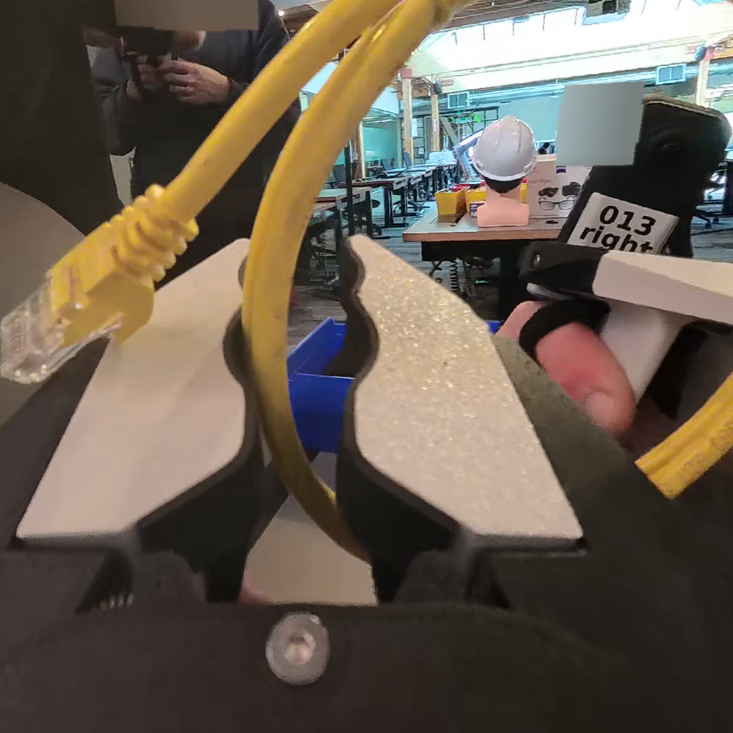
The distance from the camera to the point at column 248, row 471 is 74 mm.
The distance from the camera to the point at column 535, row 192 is 2001 mm.
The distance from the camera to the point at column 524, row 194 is 1992 mm.
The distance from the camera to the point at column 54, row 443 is 71 mm.
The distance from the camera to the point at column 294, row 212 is 80 mm.
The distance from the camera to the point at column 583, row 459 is 79 mm.
